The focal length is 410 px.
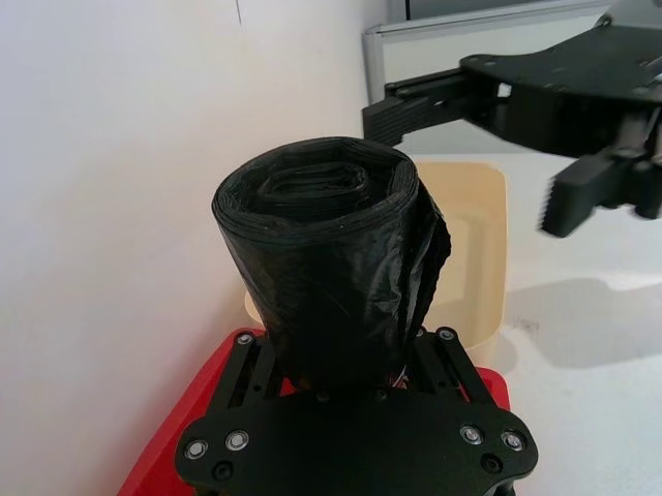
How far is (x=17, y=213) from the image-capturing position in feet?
0.772

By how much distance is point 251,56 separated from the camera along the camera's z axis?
0.466m

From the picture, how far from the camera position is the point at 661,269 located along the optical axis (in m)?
0.441

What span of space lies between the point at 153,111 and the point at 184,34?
86mm

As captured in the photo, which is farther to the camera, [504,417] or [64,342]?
[64,342]

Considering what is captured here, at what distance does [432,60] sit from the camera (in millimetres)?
801

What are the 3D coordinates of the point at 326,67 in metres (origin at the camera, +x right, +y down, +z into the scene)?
(-0.007, -0.299, 0.668)

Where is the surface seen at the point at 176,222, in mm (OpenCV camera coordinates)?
(-139, -24, 365)

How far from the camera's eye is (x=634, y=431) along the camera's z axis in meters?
0.311

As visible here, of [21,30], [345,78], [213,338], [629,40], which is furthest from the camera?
[345,78]

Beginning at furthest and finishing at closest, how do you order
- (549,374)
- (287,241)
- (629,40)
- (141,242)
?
(549,374)
(141,242)
(629,40)
(287,241)

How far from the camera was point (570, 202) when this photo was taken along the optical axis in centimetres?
10.4

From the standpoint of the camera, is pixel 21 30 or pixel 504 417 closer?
pixel 504 417

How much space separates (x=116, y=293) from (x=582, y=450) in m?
0.374

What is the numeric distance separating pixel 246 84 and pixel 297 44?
0.517ft

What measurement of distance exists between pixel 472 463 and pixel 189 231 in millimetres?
339

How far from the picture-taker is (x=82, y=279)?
0.910 ft

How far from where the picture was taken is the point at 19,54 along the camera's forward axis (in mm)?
234

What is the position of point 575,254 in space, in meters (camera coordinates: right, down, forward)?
(0.294, 0.007, 0.483)

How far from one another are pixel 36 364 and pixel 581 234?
0.572 m

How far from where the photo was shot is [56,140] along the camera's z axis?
0.256 metres

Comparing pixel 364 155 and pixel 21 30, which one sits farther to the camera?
pixel 21 30

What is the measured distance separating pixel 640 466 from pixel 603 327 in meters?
0.136
